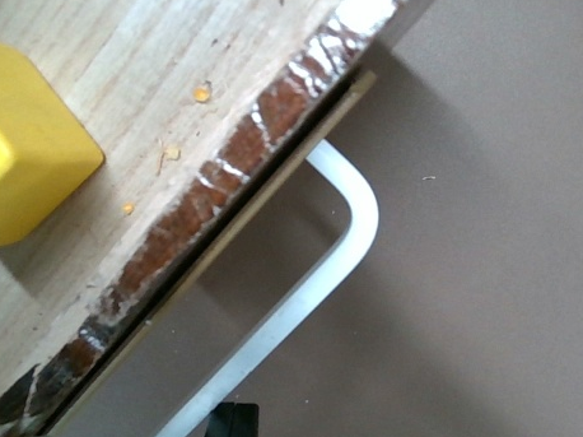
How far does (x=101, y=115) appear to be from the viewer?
176 millimetres

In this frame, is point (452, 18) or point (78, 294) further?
point (452, 18)

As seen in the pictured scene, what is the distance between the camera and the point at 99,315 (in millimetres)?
120

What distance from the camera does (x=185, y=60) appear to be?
0.561 feet

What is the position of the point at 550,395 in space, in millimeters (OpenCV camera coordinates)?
(144, 99, 276)

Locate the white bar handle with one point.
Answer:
[322,265]

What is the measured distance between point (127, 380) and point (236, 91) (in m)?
0.223

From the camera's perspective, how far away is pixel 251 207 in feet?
0.422

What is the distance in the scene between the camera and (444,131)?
0.271 m

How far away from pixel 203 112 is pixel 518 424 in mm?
247

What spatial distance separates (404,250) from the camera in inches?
11.02

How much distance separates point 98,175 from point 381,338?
0.605 feet

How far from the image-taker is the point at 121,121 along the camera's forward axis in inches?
6.92

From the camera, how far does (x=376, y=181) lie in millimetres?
279

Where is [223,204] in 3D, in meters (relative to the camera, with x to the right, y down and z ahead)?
(-0.016, -0.003, 0.115)

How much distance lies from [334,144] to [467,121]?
0.071m

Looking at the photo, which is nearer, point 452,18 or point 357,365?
point 452,18

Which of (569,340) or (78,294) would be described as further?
(569,340)
